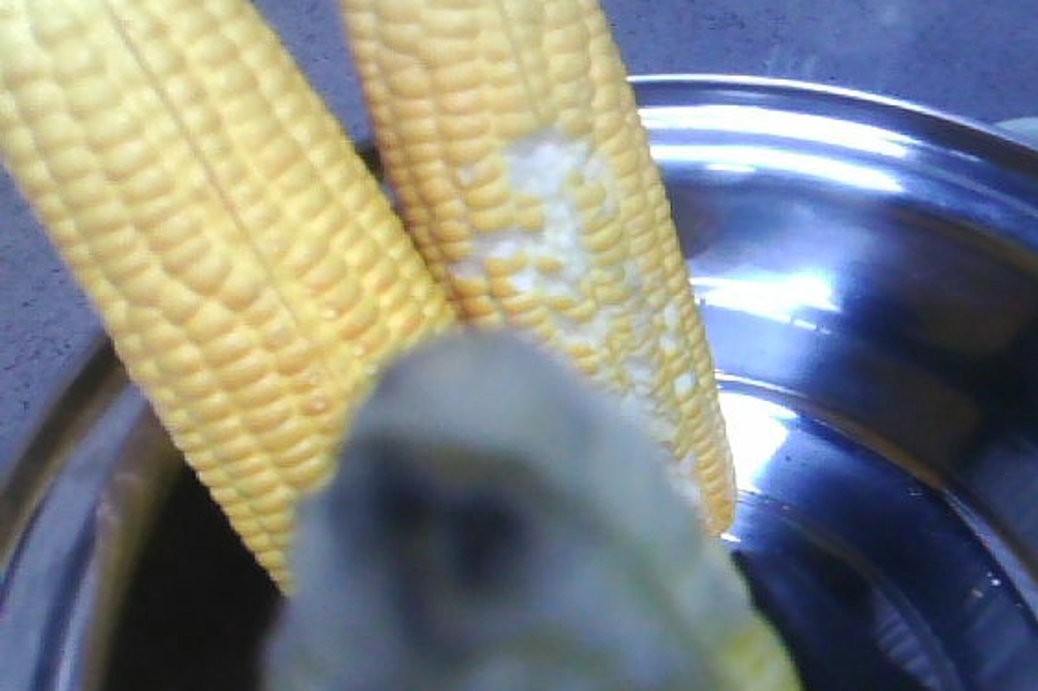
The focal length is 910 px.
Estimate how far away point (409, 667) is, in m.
0.069
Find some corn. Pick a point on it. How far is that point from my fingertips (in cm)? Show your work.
Where the fingertips would meet: at (570, 619), depth ≈ 12.0 cm
Corn: at (252, 272), depth ≈ 12.8 cm
Forward = object depth - fingertip depth = 12.8 - 12.0 = 0.8 cm
Right of the fingertips ≈ -4.4 cm
Down from the fingertips ≈ -4.7 cm
Total distance = √(forward² + right² + down²) = √(0.8² + (-4.4)² + (-4.7)²) = 6.5 cm
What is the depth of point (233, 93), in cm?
12.2
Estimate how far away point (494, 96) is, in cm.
14.8
